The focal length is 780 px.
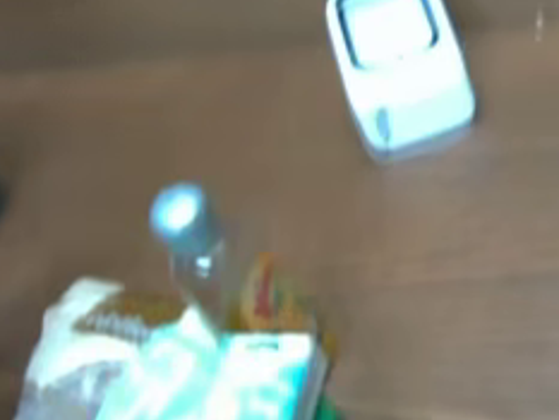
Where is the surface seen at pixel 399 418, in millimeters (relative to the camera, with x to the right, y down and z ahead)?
(72, 125, 457)

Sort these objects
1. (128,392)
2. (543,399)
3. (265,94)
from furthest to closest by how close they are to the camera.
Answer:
(265,94) → (128,392) → (543,399)

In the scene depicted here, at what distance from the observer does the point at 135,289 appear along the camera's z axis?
63.5 cm

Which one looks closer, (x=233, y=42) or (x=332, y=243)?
(x=332, y=243)

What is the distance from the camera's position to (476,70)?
25.42 inches

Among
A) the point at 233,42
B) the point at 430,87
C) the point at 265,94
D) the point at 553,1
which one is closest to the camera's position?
the point at 430,87

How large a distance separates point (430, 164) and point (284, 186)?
12.5cm

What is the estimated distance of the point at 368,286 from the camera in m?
0.536

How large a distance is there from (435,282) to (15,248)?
40.5cm

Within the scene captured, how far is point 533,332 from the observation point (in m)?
0.455

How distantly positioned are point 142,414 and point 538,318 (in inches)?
9.79

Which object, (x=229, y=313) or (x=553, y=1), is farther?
(x=553, y=1)

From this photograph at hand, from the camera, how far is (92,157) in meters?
0.796

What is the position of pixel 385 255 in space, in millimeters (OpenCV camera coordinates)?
(76, 33, 550)

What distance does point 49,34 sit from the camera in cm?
94.6

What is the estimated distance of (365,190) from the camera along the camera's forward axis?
60.4 centimetres

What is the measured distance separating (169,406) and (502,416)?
0.664 feet

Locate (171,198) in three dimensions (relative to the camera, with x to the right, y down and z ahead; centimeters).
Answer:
(-5.2, -0.5, 41.1)

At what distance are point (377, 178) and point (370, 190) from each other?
1.2 cm

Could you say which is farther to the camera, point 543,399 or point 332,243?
point 332,243

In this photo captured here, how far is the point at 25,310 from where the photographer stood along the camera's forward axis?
67.9 cm

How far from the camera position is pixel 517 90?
608 mm

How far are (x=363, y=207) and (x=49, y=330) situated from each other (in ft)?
0.797
